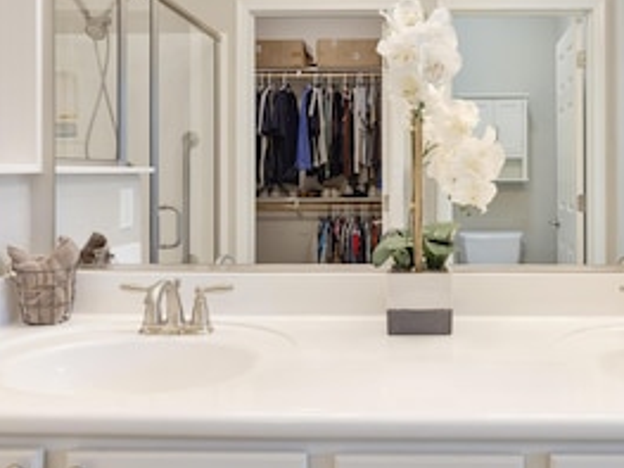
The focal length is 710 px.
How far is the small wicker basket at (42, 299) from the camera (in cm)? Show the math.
Opposite edges: (12, 292), (74, 292)
Real span ≈ 13.0 cm
Span in the image = 74 - 12 = 62 px
Depth = focal length * real span / span in the image = 710 * 13.0 / 62 = 148.9 cm
